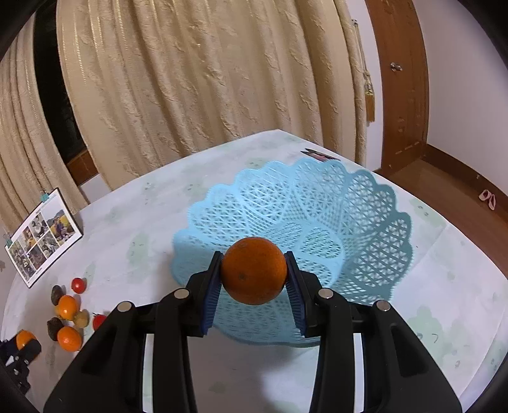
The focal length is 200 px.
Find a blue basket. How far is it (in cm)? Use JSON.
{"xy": [344, 231], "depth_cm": 19.3}
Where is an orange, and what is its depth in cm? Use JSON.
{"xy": [253, 268], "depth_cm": 9.7}
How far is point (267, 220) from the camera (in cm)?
23.6
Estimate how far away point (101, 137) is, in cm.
51.0
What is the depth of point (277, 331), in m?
0.106
